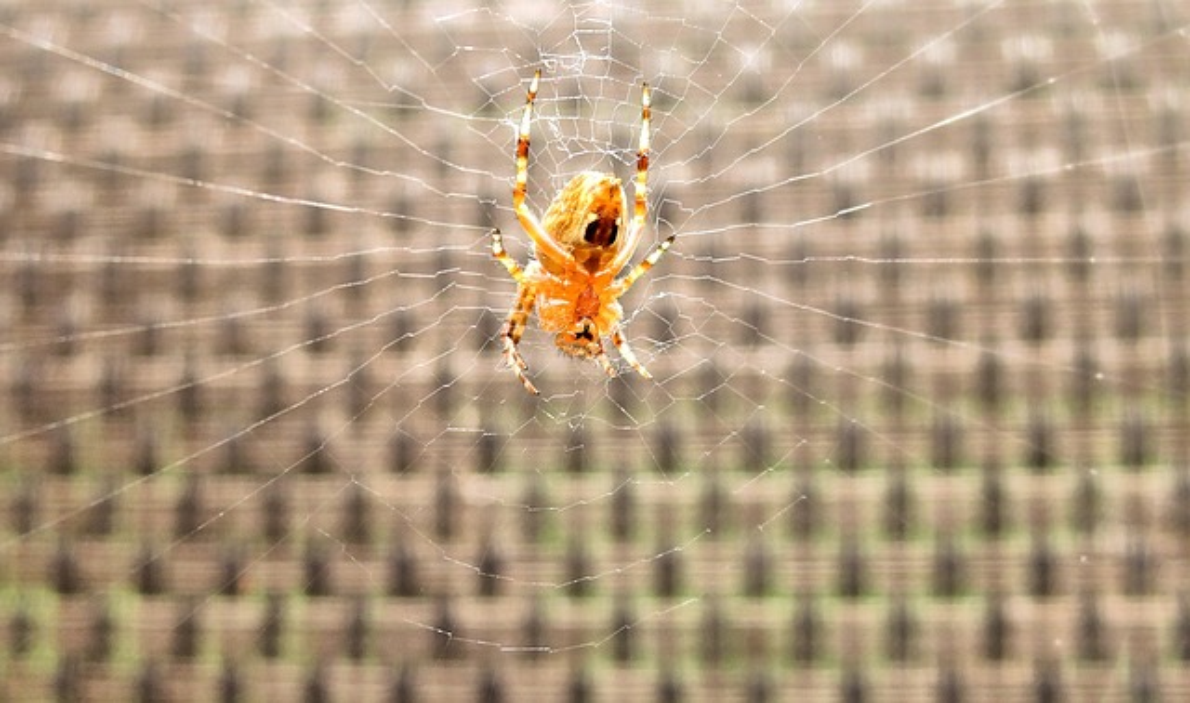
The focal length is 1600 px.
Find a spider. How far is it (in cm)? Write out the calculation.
Pixel: (577, 257)
Opposite edges: (536, 391), (644, 86)
Size in pixels = sqrt((644 - 536)**2 + (391 - 86)**2) = 324 px
True size ~ 2.1 cm
Distance = focal length * true size / size in pixels = 1600 * 2.1 / 324 = 10.4 cm
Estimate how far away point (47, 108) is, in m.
0.143
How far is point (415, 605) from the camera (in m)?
0.131
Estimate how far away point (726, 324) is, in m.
0.132
